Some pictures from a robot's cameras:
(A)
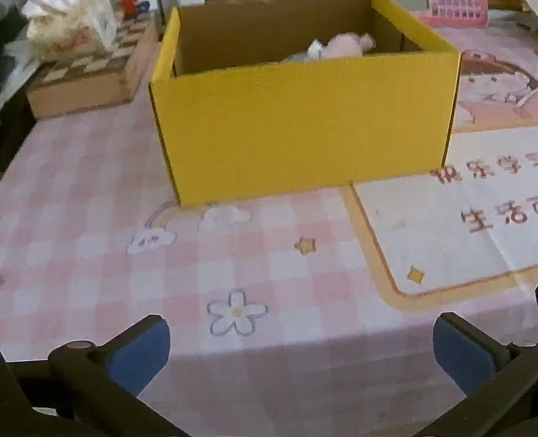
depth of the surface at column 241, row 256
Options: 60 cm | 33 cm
33 cm
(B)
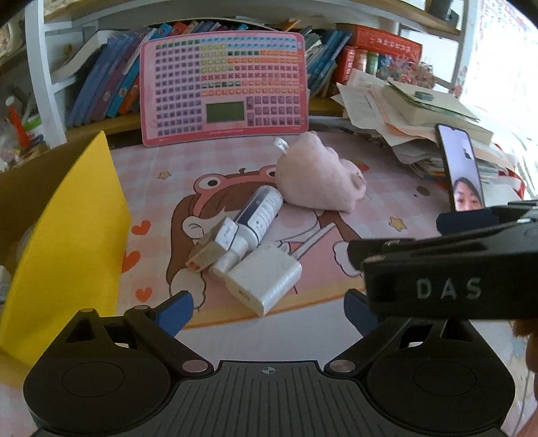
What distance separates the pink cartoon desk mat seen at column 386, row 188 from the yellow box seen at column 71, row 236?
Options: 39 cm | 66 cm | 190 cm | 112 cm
39 cm
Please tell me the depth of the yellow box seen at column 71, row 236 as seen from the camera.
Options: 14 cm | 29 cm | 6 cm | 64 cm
14 cm
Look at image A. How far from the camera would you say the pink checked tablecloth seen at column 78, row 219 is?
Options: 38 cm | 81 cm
38 cm
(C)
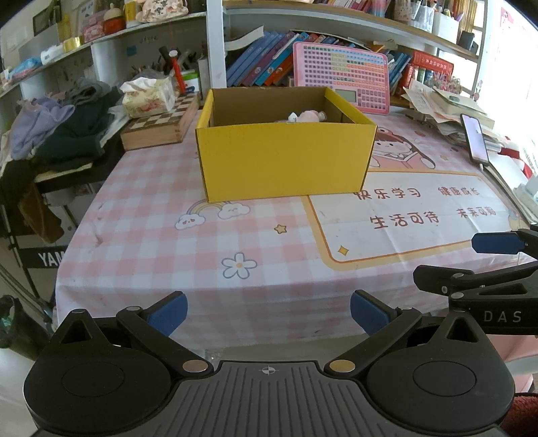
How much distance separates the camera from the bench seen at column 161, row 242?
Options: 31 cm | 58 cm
31 cm
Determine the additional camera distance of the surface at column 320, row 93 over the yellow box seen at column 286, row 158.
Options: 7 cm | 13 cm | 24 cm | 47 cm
13 cm
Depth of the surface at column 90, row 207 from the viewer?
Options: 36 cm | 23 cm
36 cm
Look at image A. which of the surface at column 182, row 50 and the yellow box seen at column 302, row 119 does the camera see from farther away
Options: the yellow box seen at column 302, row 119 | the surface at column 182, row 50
the surface at column 182, row 50
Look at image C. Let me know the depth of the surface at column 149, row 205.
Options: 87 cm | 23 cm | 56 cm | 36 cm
36 cm
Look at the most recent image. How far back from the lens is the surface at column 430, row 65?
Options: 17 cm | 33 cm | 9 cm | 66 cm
66 cm
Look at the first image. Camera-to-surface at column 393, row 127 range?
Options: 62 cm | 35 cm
35 cm
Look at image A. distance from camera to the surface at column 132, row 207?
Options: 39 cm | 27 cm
39 cm
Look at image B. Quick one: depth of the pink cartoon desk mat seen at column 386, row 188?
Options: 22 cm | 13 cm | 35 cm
35 cm
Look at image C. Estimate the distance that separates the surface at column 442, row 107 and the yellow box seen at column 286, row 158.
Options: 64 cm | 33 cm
64 cm
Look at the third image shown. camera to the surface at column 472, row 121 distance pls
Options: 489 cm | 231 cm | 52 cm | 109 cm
52 cm
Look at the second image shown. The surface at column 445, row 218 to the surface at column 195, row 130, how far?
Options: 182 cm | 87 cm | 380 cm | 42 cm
42 cm
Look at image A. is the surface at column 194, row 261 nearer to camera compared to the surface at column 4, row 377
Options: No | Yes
No
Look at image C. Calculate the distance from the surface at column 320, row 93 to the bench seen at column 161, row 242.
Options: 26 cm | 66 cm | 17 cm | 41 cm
41 cm
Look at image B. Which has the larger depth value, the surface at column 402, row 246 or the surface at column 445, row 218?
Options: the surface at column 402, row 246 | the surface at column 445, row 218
the surface at column 445, row 218
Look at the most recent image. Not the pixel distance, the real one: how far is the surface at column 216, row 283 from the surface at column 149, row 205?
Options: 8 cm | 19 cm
19 cm
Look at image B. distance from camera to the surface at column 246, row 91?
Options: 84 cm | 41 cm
41 cm
